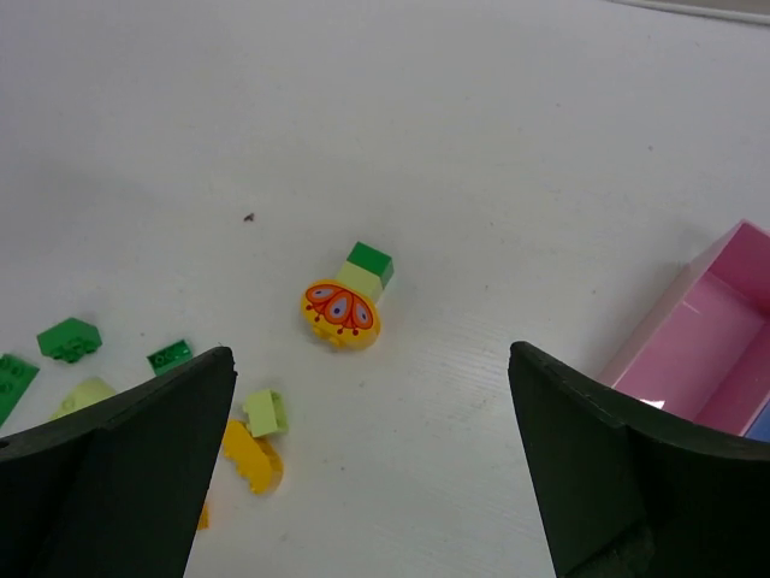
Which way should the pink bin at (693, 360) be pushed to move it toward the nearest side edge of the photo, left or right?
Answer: Right.
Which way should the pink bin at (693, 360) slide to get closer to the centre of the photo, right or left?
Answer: Left.
